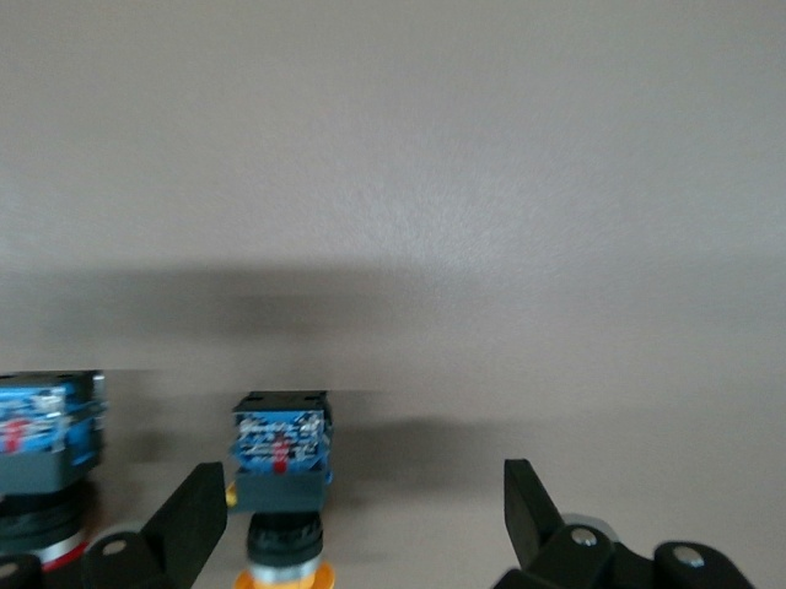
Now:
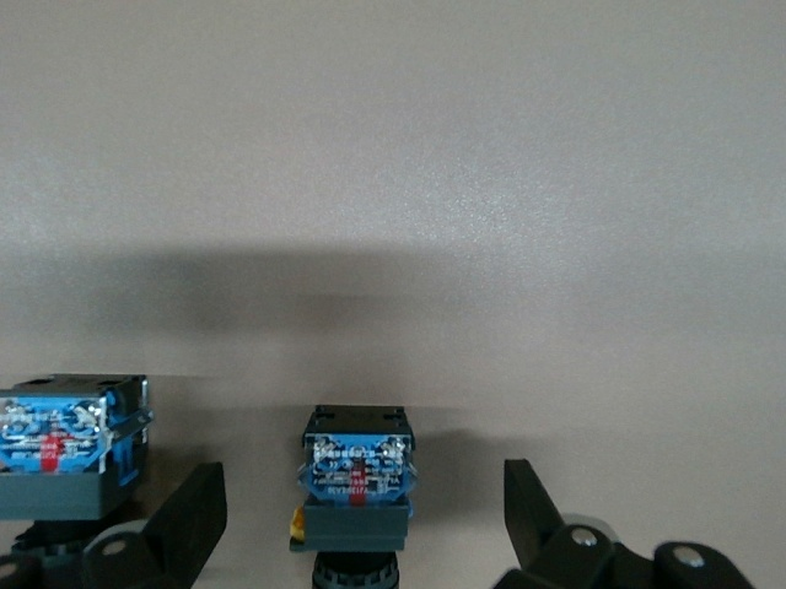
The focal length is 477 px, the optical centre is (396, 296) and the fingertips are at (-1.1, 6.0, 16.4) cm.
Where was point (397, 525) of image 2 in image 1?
[315, 488]
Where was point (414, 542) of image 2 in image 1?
[343, 509]
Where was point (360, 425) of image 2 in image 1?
[282, 404]
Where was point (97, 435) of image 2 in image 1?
[55, 419]
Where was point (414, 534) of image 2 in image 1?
[342, 501]
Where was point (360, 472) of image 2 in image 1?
[281, 443]
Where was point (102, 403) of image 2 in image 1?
[61, 392]
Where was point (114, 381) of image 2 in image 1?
[71, 374]
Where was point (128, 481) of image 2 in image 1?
[83, 461]
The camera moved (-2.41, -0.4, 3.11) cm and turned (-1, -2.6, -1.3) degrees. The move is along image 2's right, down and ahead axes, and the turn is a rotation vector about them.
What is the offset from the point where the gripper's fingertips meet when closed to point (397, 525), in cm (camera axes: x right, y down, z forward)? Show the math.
In image 1: (315, 488)
Lens distortion: small
With the camera's turn undone = (315, 488) rotated by (1, 2.6, 1.3) degrees = (333, 476)
Disparity in x = 333 - 397 = -64 px
Pixels from centre = 333 - 396 = -63 px
Depth = (focal length · move right - pixels from centre · move ahead) / disparity = (477 · (-2.41) - (-63) · 3.11) / (-64) = (-1149.57 - (-195.93)) / (-64) = -953.64 / (-64) = 14.9 cm
Right of the camera = (x - centre x) · depth / focal length = (397 - 396) · 14.9 / 477 = 0.0 cm
Down from the camera = (y - centre y) · depth / focal length = (525 - 296) · 14.9 / 477 = 7.2 cm
Offset = (right, down, depth) - fingertips = (0.0, 7.2, 14.9) - (-1.1, 6.0, 16.4) = (1.1, 1.2, -1.5) cm
Between the fingers? maybe
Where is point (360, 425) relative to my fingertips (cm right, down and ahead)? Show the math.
In image 1: (282, 404)
Lens distortion: small
With the camera's turn undone = (282, 404) rotated by (1, 2.6, 1.3) degrees = (303, 392)
Disparity in x = 303 - 360 = -57 px
Pixels from centre = 303 - 396 = -93 px
Depth = (focal length · move right - pixels from centre · move ahead) / disparity = (477 · (-2.41) - (-93) · 3.11) / (-57) = (-1149.57 - (-289.23)) / (-57) = -860.34 / (-57) = 15.1 cm
Right of the camera = (x - centre x) · depth / focal length = (360 - 396) · 15.1 / 477 = -1.1 cm
Down from the camera = (y - centre y) · depth / focal length = (425 - 296) · 15.1 / 477 = 4.1 cm
Offset = (right, down, depth) - fingertips = (-1.1, 4.1, 15.1) - (-1.1, 6.0, 16.4) = (0.0, -1.9, -1.3) cm
Between the fingers? no
